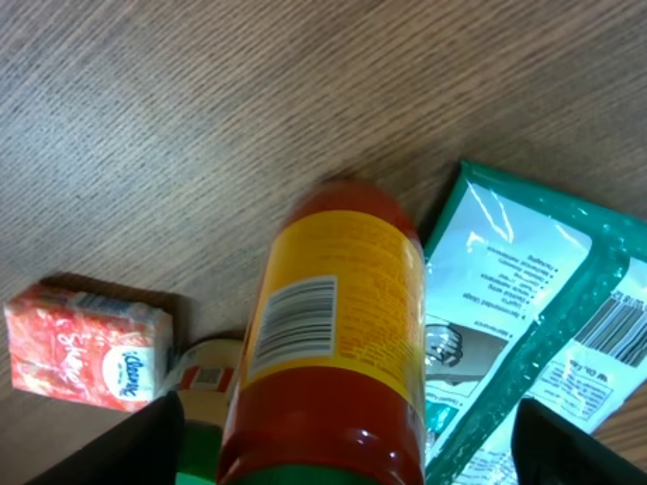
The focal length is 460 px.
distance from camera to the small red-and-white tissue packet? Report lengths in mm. 218mm
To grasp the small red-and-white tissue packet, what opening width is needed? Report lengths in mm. 76mm
